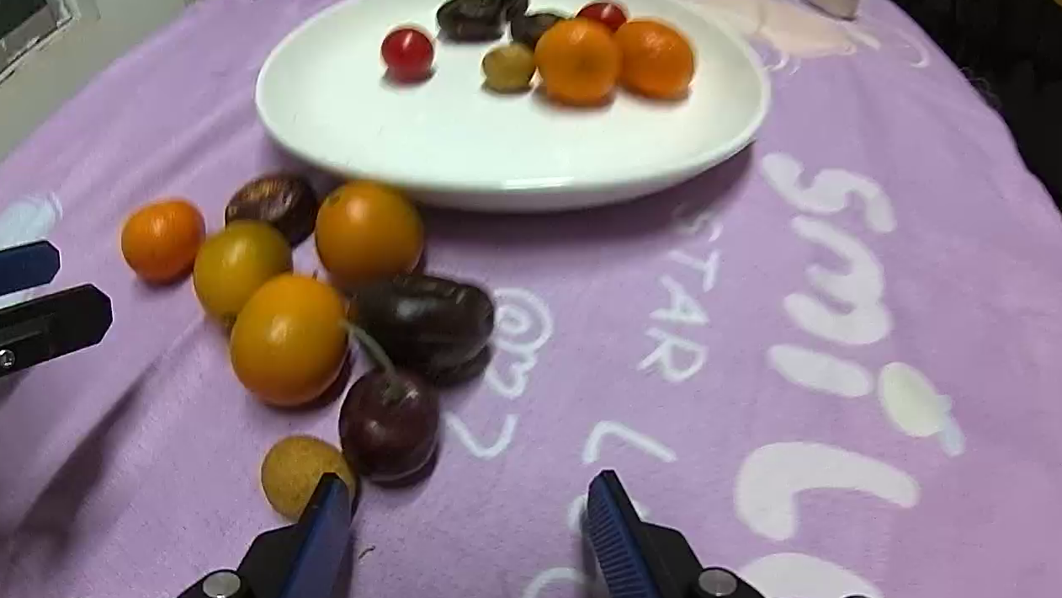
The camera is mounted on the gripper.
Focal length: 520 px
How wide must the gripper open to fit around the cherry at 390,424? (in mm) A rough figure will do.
About 27 millimetres
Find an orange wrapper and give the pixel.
Not in the image
